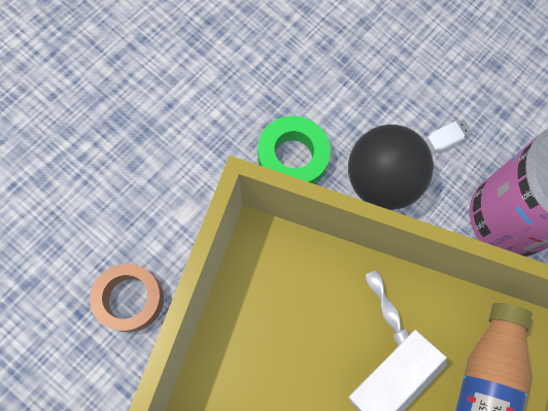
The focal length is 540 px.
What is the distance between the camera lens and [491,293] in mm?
424

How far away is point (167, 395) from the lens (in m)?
0.38

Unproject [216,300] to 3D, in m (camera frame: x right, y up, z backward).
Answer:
(-0.043, -0.073, -0.418)

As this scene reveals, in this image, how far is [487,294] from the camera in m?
0.42

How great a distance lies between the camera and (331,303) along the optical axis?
41.9cm

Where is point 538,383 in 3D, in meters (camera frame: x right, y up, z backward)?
(0.210, -0.141, -0.403)

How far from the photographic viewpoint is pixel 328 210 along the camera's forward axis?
1.245ft

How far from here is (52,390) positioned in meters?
0.40

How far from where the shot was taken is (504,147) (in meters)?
0.47

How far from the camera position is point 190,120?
465 mm

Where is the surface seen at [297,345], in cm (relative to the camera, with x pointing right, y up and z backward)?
(1.8, -10.8, -40.9)

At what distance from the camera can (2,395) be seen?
398mm
